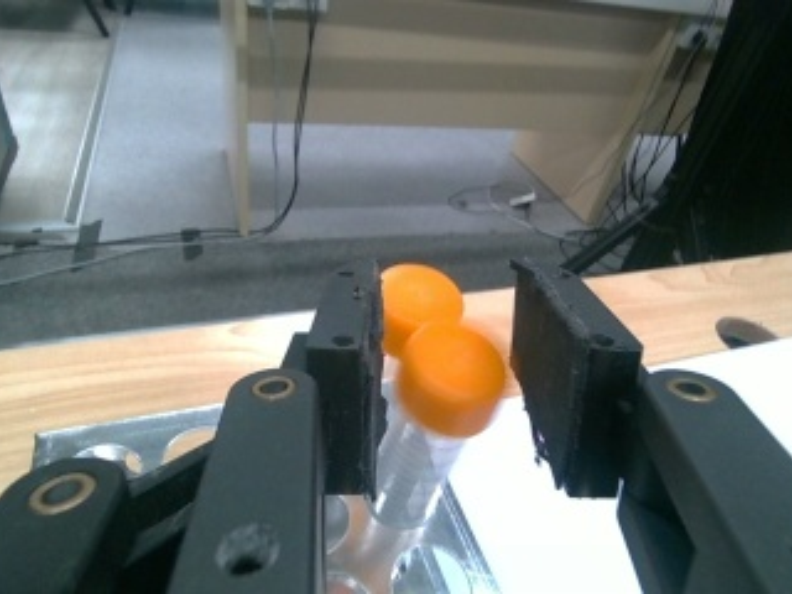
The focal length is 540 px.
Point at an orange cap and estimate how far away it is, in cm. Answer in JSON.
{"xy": [449, 374], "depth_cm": 9.6}
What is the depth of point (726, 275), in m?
0.434
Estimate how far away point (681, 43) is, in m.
1.505
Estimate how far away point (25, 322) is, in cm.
115.6
